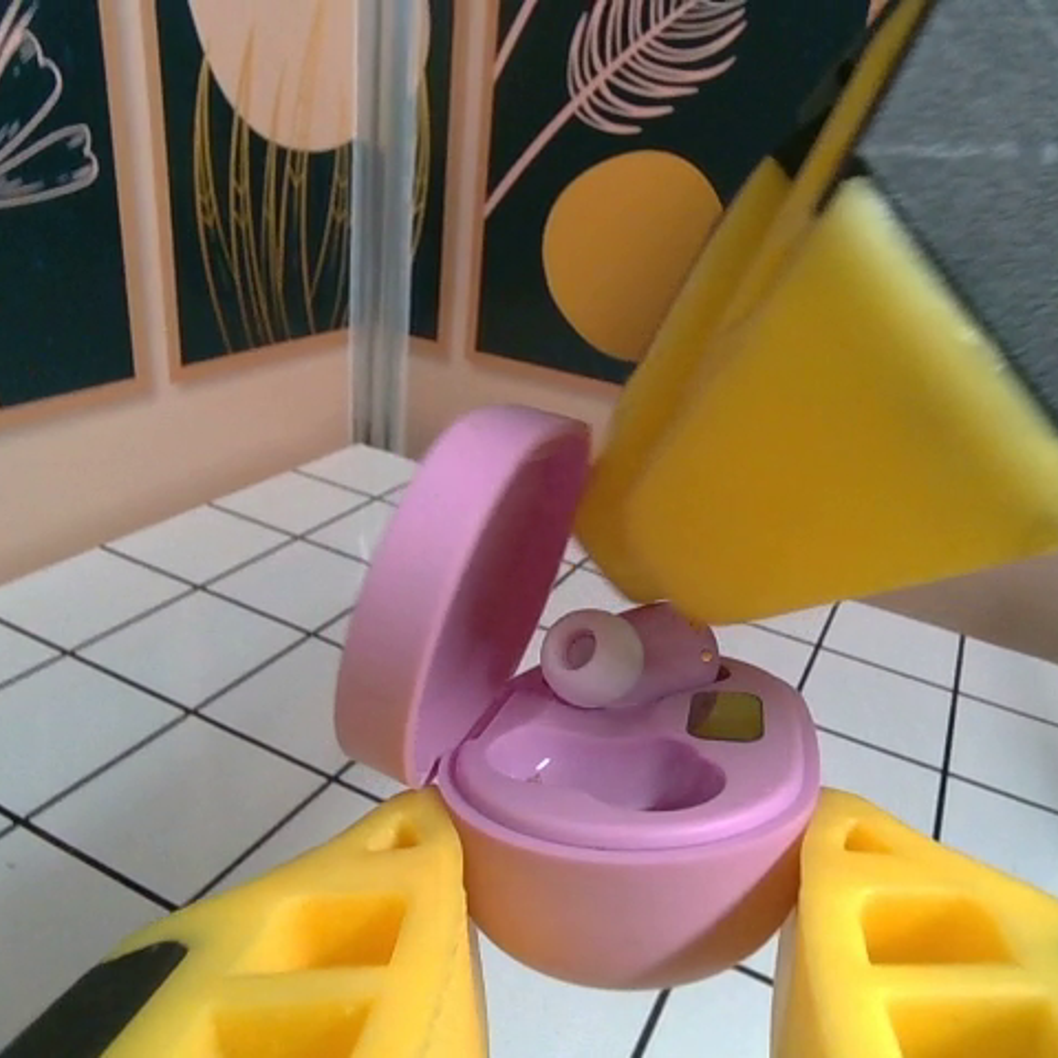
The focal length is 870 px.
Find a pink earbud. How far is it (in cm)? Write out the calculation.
Pixel: (642, 655)
Endpoints: (541, 664), (716, 648)
Span in pixels = √((716 − 541)² + (664 − 648)²) = 176 px
True span ≈ 2.1 cm
Distance = focal length × true span / span in pixels = 870 × 2.1 / 176 = 10.4 cm
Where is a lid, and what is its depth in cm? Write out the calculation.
Pixel: (466, 563)
Endpoints: (376, 767), (534, 411)
Span in pixels = √((534 − 376)² + (767 − 411)²) = 389 px
True span ≈ 3.8 cm
Distance = focal length × true span / span in pixels = 870 × 3.8 / 389 = 8.5 cm
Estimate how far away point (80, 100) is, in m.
0.550
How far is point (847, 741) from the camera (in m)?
0.547
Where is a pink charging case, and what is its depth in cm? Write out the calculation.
Pixel: (633, 827)
Endpoints: (399, 510), (750, 951)
Span in pixels = √((750 − 399)² + (951 − 510)²) = 564 px
True span ≈ 5.2 cm
Distance = focal length × true span / span in pixels = 870 × 5.2 / 564 = 8.0 cm
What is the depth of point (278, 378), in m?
0.785
